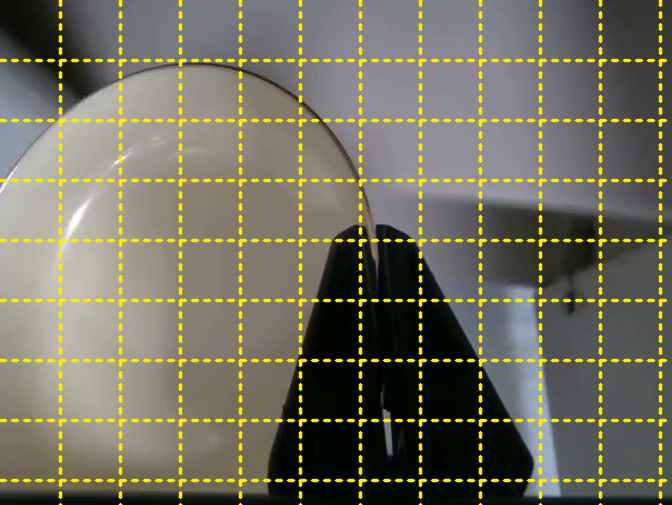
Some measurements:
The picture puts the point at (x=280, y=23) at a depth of 16 in.
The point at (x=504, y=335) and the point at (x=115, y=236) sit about 25 in from each other.
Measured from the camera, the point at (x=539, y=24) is 14 in away.
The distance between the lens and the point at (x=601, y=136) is 14 in.
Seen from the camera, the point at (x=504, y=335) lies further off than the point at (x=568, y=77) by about 13 in.
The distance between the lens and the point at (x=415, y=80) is 15 in.
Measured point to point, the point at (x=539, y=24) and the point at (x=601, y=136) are 4 in apart.
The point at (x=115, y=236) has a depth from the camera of 7 in.
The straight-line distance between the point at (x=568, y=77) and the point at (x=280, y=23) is 9 in.
